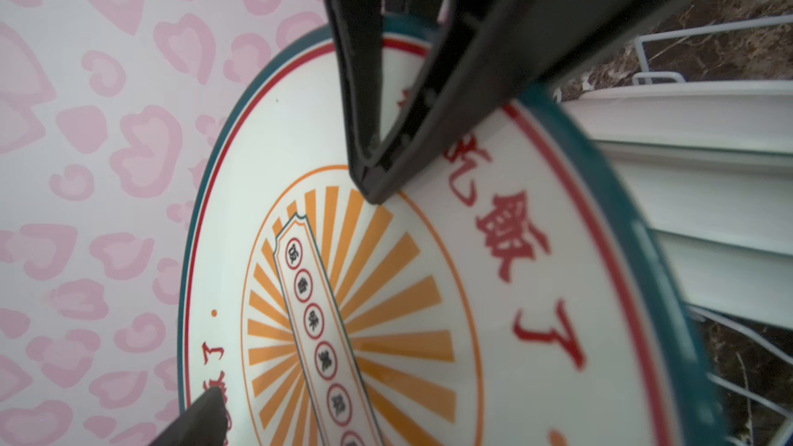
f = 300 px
Q1. The round plate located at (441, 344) closer than 5.6 centimeters to the fingertips? Reply YES or NO.
A1. YES

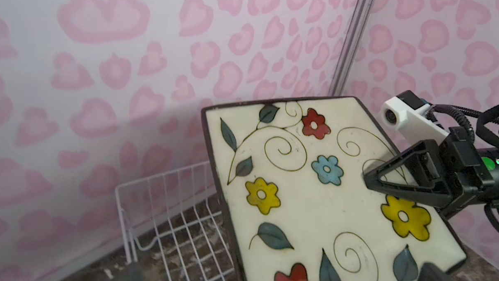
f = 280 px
Q2. The square flowered plate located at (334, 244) closer than 7 centimeters to the fingertips? Reply YES or NO.
A2. NO

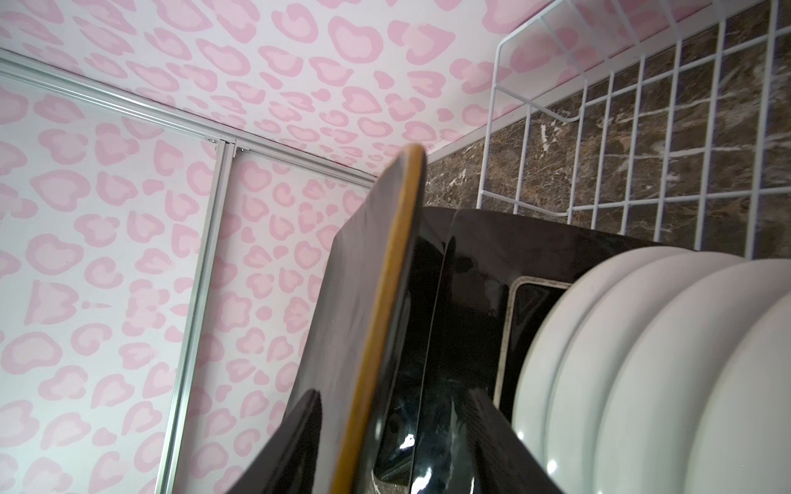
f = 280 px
Q3. The dish rack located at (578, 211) closer than 20 centimeters to the fingertips? Reply YES or NO.
A3. NO

